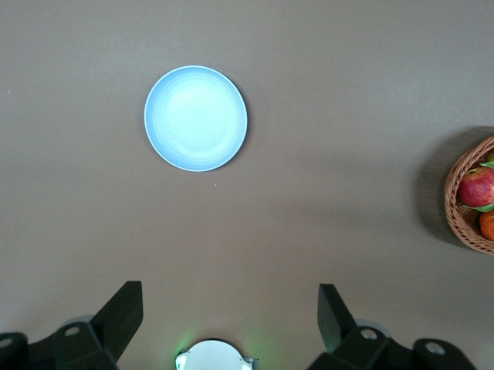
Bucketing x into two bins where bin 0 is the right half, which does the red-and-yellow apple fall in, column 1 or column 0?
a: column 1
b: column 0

b

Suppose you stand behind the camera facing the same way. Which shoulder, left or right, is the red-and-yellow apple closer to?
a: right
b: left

a

